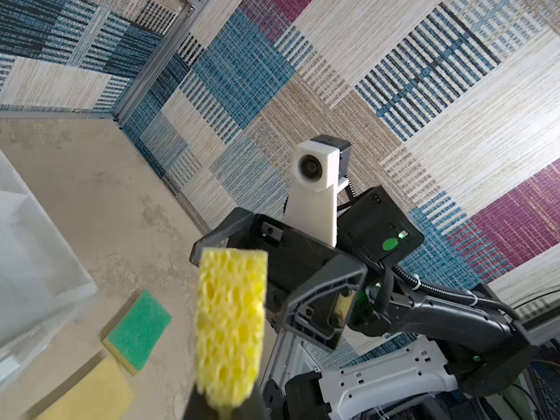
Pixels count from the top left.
point <59, 300> camera distance (m)	0.222
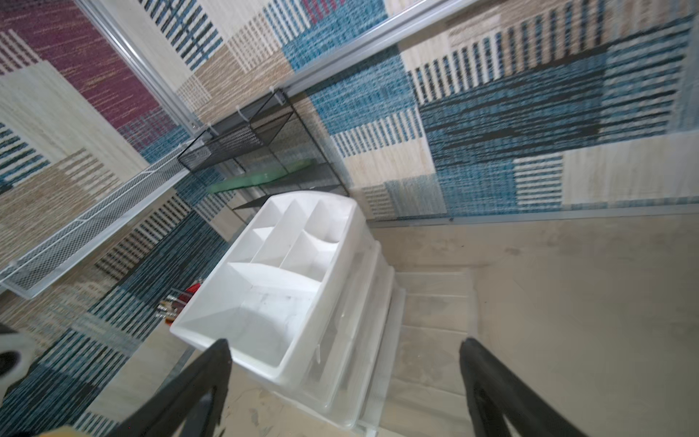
point <517, 84> camera distance (m)	0.382
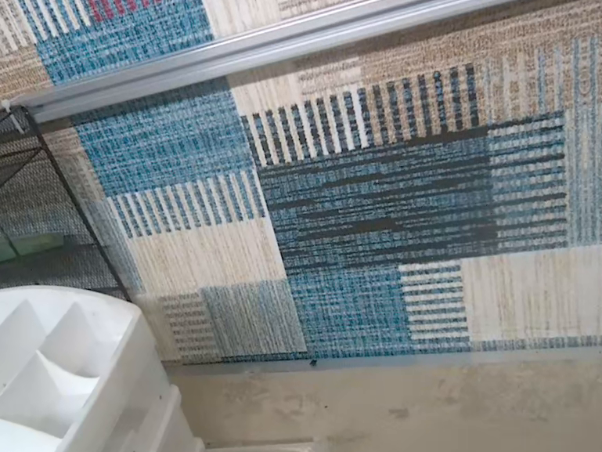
point <531, 99> camera distance (m)	0.535
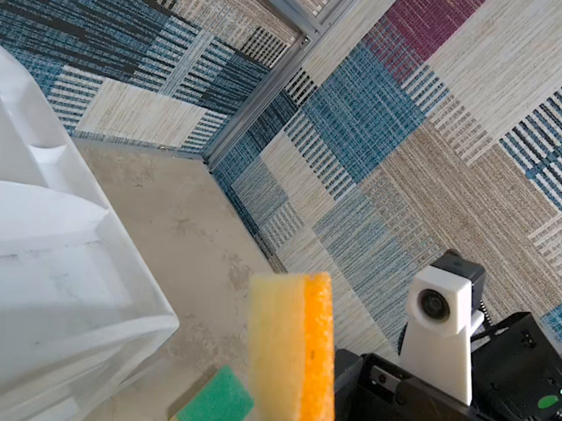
point <371, 238> camera distance (m)	0.840
